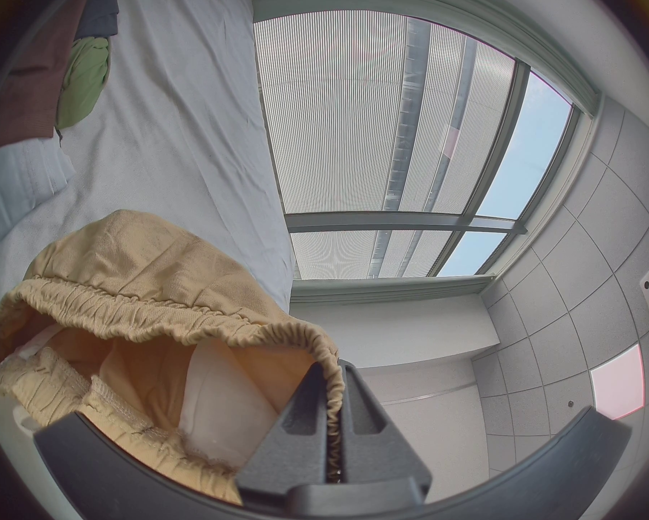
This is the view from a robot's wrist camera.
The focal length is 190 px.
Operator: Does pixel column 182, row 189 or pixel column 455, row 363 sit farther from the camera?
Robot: Pixel column 455, row 363
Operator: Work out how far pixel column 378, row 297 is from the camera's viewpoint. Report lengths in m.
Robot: About 2.13 m
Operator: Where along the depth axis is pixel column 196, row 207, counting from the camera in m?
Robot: About 0.39 m
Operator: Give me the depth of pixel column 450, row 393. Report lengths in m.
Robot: About 2.05 m
